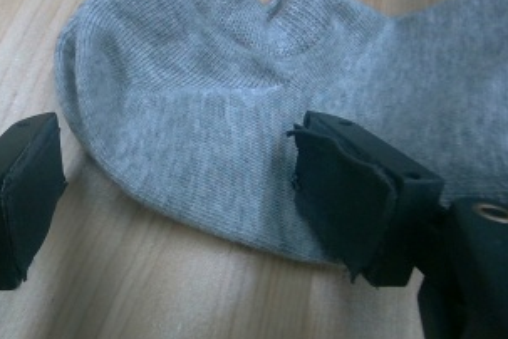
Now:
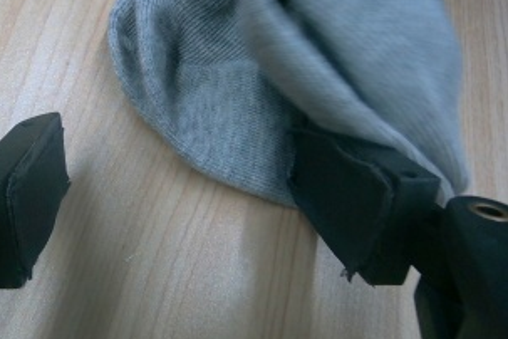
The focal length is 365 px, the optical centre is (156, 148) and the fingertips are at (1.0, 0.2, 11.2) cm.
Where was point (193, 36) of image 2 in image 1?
[143, 61]
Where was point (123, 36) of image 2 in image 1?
[70, 59]
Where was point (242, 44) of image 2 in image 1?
[194, 71]
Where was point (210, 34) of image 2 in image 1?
[161, 60]
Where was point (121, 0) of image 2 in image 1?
[72, 23]
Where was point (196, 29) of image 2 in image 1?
[147, 54]
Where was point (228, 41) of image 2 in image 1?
[180, 67]
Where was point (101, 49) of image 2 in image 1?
[50, 78]
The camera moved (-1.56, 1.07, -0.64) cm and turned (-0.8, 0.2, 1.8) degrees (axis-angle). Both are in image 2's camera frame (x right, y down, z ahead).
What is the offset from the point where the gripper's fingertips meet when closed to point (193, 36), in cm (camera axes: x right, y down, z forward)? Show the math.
In image 1: (143, 61)
Lens distortion: small
Corrected for the turn = (143, 61) rotated by (0.8, -0.2, -1.8) degrees = (139, 56)
Disparity in x = 139 - 193 = -54 px
Pixels from centre = 139 - 156 = -17 px
Depth = (focal length × move right - pixels from centre × move ahead) / disparity = (365 × (-1.56) - (-17) × (-0.64)) / (-54) = (-569.4 - 10.88) / (-54) = -580.28 / (-54) = 10.7 cm
Right of the camera = (x - centre x) × depth / focal length = (193 - 156) × 10.7 / 365 = 1.1 cm
Down from the camera = (y - centre y) × depth / focal length = (36 - 148) × 10.7 / 365 = -3.3 cm
From the fingertips = (right, down, depth) - fingertips = (1.1, -3.3, 10.7) - (1.0, 0.2, 11.2) = (0.1, -3.5, -0.5) cm
Between the fingers? no
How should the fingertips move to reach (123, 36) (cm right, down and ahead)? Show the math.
In image 1: (70, 59)
Lens distortion: small
Corrected for the turn = (70, 59) rotated by (0.8, -0.2, -1.8) degrees = (66, 56)
Disparity in x = 66 - 123 = -57 px
Pixels from centre = 66 - 156 = -90 px
Depth = (focal length × move right - pixels from centre × move ahead) / disparity = (365 × (-1.56) - (-90) × (-0.64)) / (-57) = (-569.4 - 57.6) / (-57) = -627 / (-57) = 11.0 cm
Right of the camera = (x - centre x) × depth / focal length = (123 - 156) × 11.0 / 365 = -1.0 cm
Down from the camera = (y - centre y) × depth / focal length = (36 - 148) × 11.0 / 365 = -3.4 cm
From the fingertips = (right, down, depth) - fingertips = (-1.0, -3.4, 11.0) - (1.0, 0.2, 11.2) = (-2.0, -3.6, -0.2) cm
Between the fingers? no
